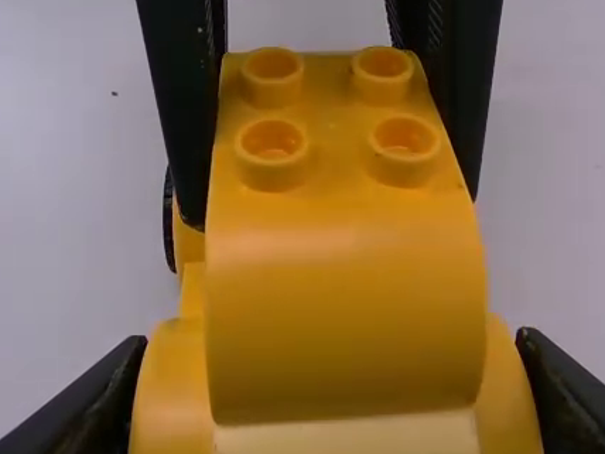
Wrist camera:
Aligning the fingers with the yellow plastic brick at [345, 252], as seen in the wrist camera, takes a vertical move of 3cm up.
The range from the camera to the yellow plastic brick at [345, 252] is 7cm.
